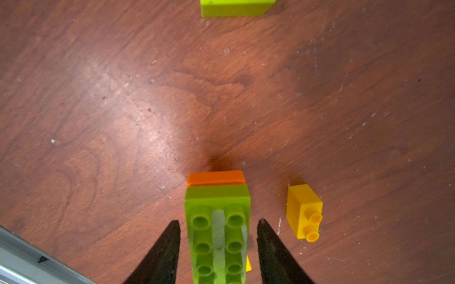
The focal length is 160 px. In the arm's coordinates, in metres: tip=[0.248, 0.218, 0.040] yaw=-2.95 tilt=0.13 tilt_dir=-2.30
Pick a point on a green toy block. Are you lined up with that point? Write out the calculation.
Green toy block: pixel (217, 205)
Spot straight below the gripper: (220, 230)
Gap right in the picture ≈ -0.003 m
Gap up in the picture ≈ 0.026 m
Picture right, in the arm's axes = (cos(yaw), sin(yaw)) = (cos(-2.95), sin(-2.95)) = (-0.982, -0.190)
Picture up, in the arm's axes = (-sin(yaw), cos(yaw)) = (0.190, -0.982)
Move = gap right × picture right + gap up × picture up = -0.003 × (-0.982, -0.190) + 0.026 × (0.190, -0.982) = (0.008, -0.025) m
Target = tip + move = (0.248, 0.218) + (0.008, -0.025) = (0.256, 0.193) m
Length of the move = √(0.008² + (-0.025)²) = 0.026 m
Lined up (within 0.02 m)? 0.026 ≥ 0.02, so no
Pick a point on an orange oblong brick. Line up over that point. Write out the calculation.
Orange oblong brick: pixel (226, 178)
Spot straight below the gripper: (220, 230)
Gap right in the picture ≈ 0.004 m
Gap up in the picture ≈ 0.030 m
Picture right, in the arm's axes = (cos(yaw), sin(yaw)) = (cos(-2.95), sin(-2.95)) = (-0.982, -0.190)
Picture up, in the arm's axes = (-sin(yaw), cos(yaw)) = (0.190, -0.982)
Move = gap right × picture right + gap up × picture up = 0.004 × (-0.982, -0.190) + 0.030 × (0.190, -0.982) = (0.002, -0.030) m
Target = tip + move = (0.248, 0.218) + (0.002, -0.030) = (0.250, 0.188) m
Length of the move = √(0.002² + (-0.030)²) = 0.030 m
Already lined up (within 0.02 m)? 0.030 ≥ 0.02, so no
